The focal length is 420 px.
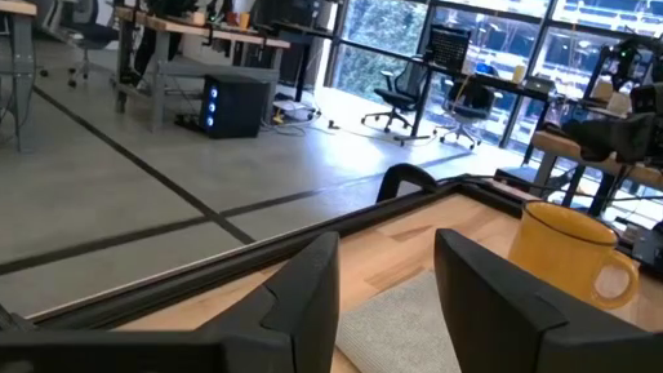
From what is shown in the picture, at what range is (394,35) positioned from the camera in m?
5.36

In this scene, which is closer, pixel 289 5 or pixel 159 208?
pixel 159 208

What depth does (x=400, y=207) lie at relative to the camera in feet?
2.15

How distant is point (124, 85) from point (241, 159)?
4.404 feet

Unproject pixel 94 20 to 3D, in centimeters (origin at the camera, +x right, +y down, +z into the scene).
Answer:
(-228.0, -160.6, 404.4)

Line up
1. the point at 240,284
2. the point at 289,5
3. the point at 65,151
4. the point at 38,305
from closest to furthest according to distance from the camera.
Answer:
the point at 240,284 < the point at 38,305 < the point at 65,151 < the point at 289,5

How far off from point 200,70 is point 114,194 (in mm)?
1576

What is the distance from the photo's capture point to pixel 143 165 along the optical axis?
2.87 m

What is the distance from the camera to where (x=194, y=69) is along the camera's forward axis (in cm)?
356.5

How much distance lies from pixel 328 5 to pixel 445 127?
7.120 feet

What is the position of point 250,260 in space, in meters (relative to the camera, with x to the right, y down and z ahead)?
(-0.082, 0.075, 0.432)

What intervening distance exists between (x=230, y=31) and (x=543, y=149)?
2.71m

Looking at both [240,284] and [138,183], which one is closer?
[240,284]

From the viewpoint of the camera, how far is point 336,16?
544.5 centimetres

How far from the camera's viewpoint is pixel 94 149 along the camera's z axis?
2.95 meters

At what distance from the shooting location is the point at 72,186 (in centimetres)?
239.2

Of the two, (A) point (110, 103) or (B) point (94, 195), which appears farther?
(A) point (110, 103)

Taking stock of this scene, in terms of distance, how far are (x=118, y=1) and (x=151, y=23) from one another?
770 millimetres

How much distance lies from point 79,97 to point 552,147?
4.05m

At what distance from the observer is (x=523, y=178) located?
8.664ft

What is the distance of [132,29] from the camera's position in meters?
3.69

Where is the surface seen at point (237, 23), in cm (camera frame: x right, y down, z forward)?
(-85.4, -148.8, 381.4)

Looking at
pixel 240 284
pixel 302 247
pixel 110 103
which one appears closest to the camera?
pixel 240 284
